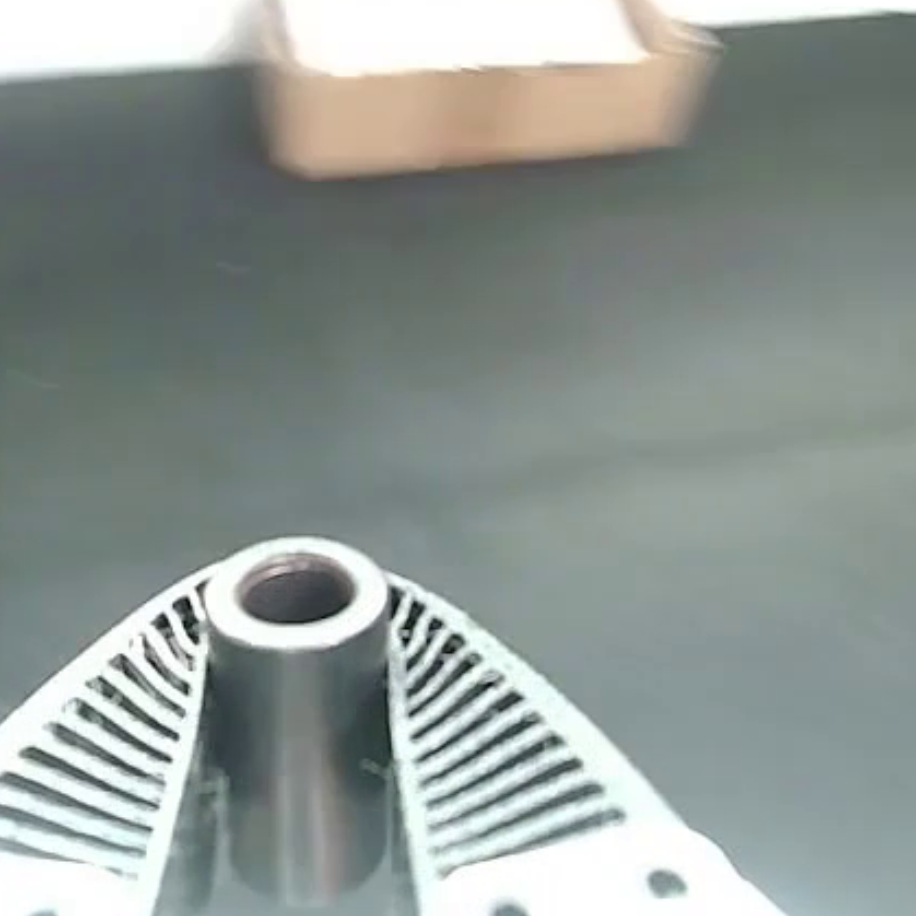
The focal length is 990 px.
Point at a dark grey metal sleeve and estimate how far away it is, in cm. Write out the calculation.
Location: (296, 779)
Endpoints: (296, 538), (296, 903)
Apparent size = 903 - 538 = 365 px
Physical size ≈ 4.2 cm
Depth = focal length · physical size / apparent size = 990 · 4.2 / 365 = 11.4 cm
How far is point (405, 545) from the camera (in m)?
0.341
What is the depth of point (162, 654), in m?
0.111
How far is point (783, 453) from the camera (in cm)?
36.7
